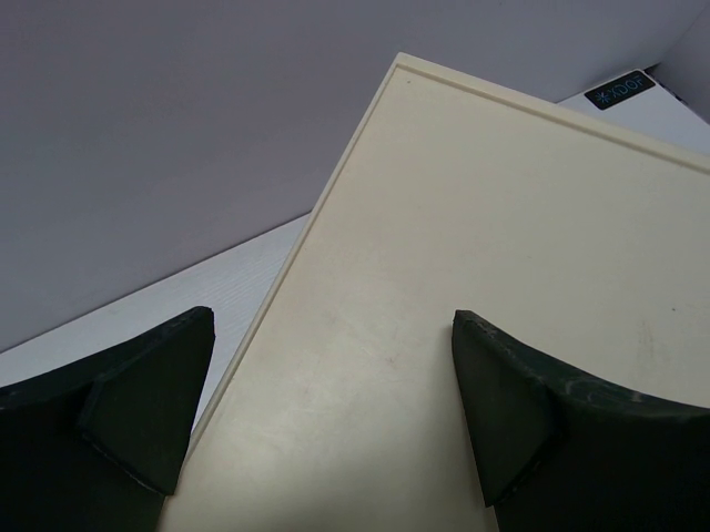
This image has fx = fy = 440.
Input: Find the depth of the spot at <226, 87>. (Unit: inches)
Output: Around 11.0 in
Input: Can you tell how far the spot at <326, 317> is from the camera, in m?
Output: Around 0.146 m
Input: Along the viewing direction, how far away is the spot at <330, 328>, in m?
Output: Around 0.144 m
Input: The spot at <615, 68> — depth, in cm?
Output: Around 55.8 cm
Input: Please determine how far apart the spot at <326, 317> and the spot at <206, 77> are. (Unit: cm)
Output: Around 19.7 cm
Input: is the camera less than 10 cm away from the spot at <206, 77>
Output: No
